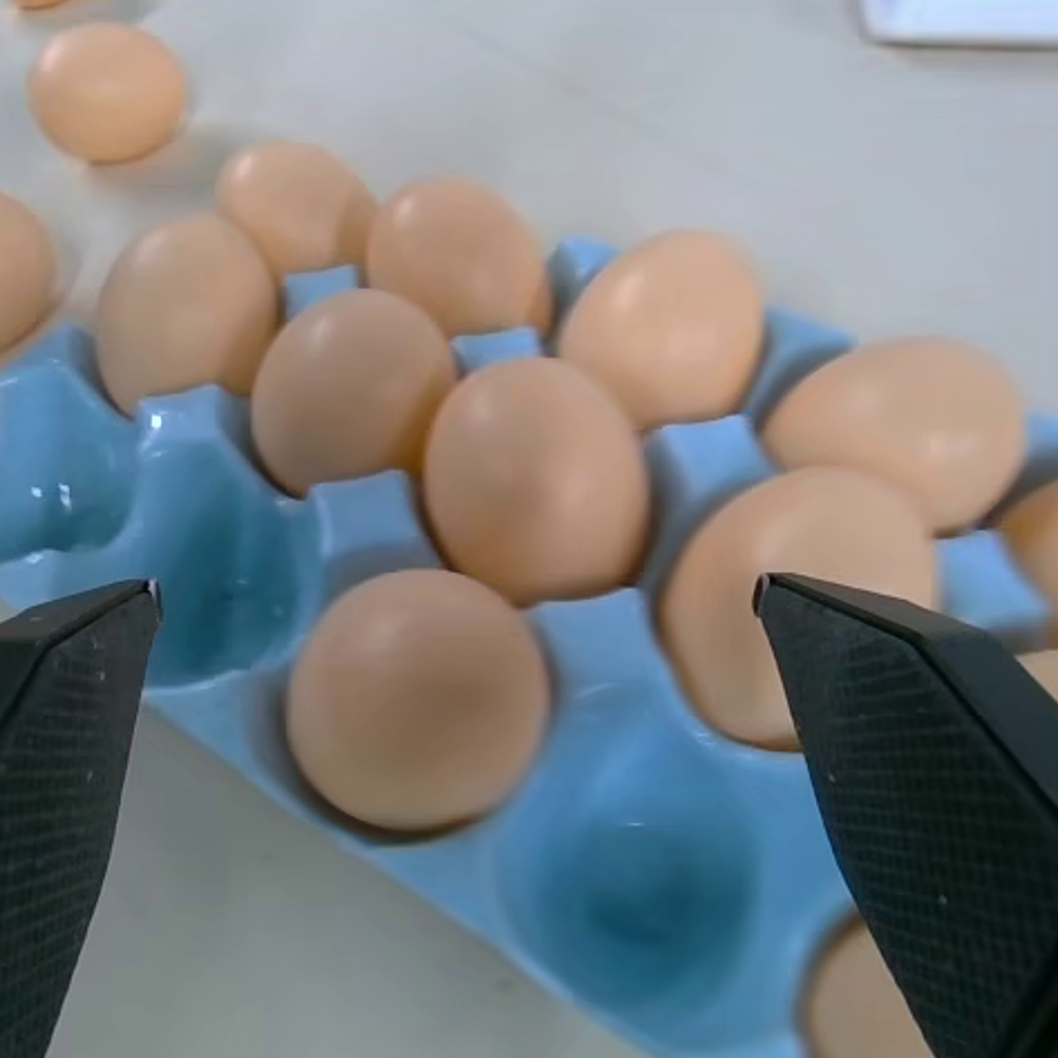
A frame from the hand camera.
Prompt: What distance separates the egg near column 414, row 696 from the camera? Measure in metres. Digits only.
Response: 0.123

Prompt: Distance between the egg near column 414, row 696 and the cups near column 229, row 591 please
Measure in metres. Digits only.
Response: 0.062

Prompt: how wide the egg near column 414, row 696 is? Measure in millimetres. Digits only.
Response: 37

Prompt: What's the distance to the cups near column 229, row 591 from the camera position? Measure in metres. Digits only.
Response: 0.173

